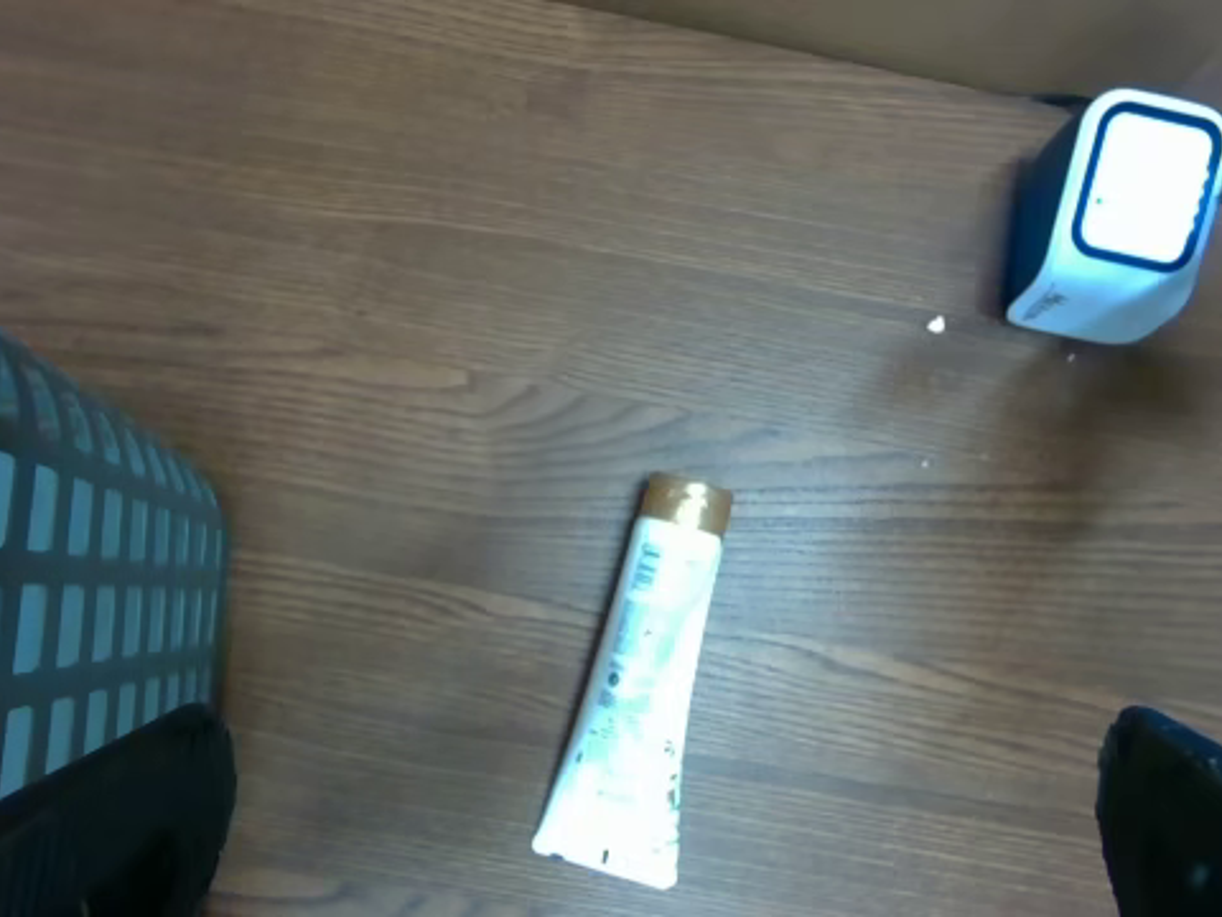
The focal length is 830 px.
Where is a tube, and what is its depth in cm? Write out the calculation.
Position in the image: (607, 829)
Opposite edges: (601, 869), (714, 488)
Size in the image = sqrt((714 - 601)**2 + (869 - 488)**2) = 397 px
Actual size ~ 21.0 cm
Distance = focal length * actual size / size in the image = 830 * 21.0 / 397 = 43.9 cm
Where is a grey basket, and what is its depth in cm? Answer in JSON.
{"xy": [29, 523], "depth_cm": 24.1}
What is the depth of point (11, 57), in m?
0.499
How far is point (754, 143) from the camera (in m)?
0.528
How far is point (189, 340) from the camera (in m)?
0.478
